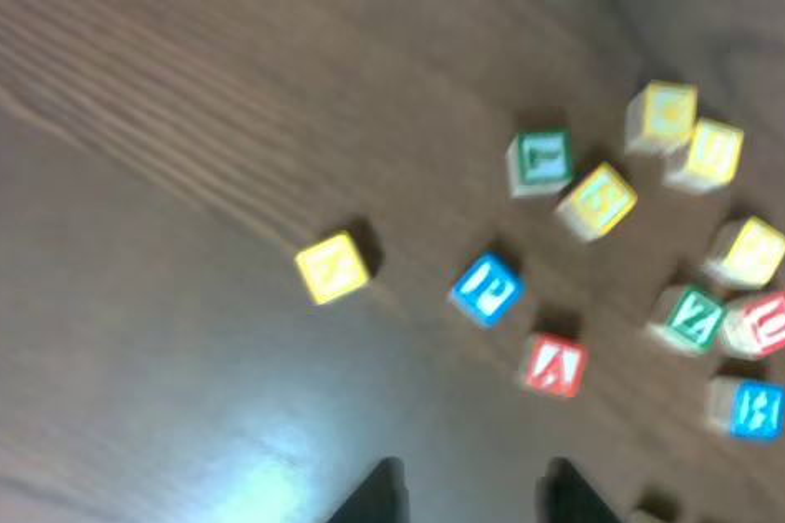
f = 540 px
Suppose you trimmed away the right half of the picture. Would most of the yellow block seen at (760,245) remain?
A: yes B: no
B
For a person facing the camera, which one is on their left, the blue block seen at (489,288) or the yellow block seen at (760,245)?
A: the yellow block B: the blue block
A
